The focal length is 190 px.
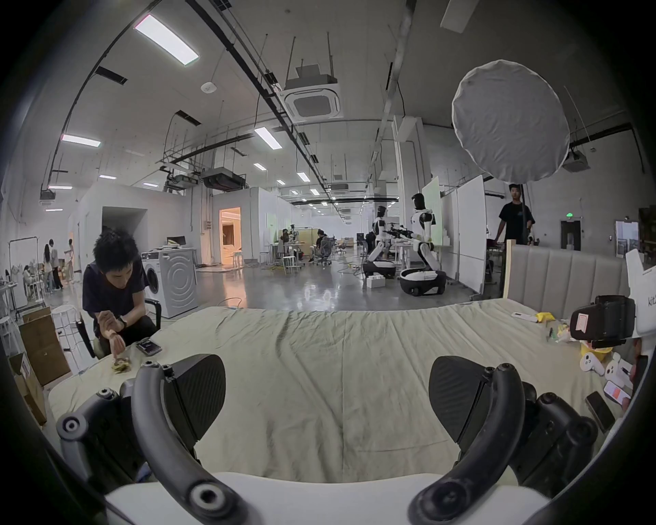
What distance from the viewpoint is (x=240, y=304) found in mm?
2764

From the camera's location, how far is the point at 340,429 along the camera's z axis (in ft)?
1.021

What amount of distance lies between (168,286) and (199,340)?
1820mm

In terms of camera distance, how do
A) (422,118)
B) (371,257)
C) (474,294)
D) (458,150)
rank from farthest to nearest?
(458,150), (422,118), (371,257), (474,294)

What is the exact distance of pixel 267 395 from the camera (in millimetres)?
414

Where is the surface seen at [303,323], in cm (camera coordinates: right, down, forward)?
(-11.6, 28.5, 89.4)

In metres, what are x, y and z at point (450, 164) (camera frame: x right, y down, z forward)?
(4.723, -3.810, 5.924)

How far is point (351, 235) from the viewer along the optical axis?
7100 millimetres

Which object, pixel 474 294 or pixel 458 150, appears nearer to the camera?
pixel 474 294

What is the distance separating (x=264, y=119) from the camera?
4.255 meters

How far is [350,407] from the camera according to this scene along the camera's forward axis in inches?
14.84

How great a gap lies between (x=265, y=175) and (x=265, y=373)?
327.59 inches

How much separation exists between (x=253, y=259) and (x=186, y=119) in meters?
5.561

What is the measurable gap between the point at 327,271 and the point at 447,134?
664.0 centimetres

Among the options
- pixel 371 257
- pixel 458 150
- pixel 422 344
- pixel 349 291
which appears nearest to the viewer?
pixel 422 344

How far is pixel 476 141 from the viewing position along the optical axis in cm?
84.2

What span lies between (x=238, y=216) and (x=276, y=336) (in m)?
7.336

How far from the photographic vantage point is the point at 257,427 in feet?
1.000

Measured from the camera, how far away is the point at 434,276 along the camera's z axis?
8.617 feet

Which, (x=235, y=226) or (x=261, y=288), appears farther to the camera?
(x=235, y=226)

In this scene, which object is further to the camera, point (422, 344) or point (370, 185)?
point (370, 185)

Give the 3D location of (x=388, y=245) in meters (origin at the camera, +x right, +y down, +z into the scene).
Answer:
(1.312, -0.386, 4.099)

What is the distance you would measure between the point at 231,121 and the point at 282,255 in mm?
4681
